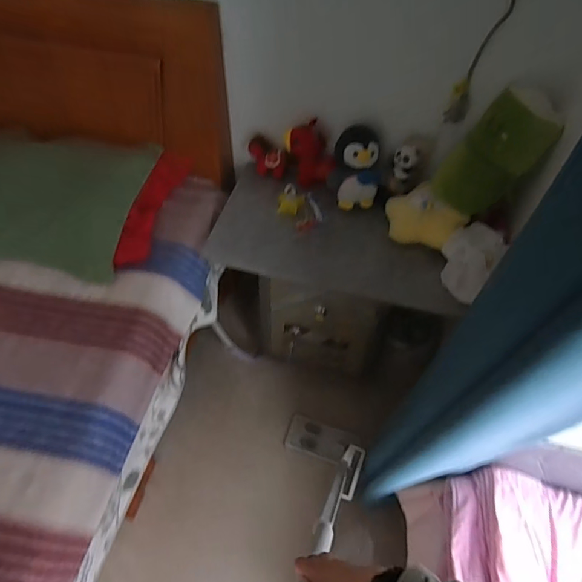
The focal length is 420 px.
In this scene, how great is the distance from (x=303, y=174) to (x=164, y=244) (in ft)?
1.463

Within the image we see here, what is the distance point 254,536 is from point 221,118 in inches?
49.71

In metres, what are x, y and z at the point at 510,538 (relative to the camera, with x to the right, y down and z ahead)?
(0.426, 0.480, 0.818)

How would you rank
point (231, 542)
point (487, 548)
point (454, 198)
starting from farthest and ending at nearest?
point (231, 542), point (454, 198), point (487, 548)

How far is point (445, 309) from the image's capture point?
105.5 centimetres

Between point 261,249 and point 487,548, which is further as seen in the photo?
point 261,249

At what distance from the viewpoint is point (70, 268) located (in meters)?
1.087

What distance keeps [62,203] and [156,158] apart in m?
0.280

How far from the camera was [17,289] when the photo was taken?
104.5 cm

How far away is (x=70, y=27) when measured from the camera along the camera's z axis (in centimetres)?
103.8

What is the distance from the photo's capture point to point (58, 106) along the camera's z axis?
119.9 centimetres

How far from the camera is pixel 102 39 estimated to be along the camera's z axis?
104.9 cm

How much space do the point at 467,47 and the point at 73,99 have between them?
1.036 m

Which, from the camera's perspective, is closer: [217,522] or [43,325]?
[43,325]

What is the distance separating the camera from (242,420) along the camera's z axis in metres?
1.408

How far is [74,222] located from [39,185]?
13.5cm

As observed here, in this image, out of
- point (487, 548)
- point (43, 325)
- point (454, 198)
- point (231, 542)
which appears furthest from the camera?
point (231, 542)

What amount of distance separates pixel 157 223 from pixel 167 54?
1.415ft

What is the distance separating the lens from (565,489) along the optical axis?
0.909 metres

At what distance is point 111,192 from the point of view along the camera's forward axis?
109.8 cm

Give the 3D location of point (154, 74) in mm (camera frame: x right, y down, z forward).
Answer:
(-358, -569, 1105)

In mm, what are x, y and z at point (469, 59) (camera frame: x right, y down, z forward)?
(416, -540, 983)

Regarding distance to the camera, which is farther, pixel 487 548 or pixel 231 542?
pixel 231 542
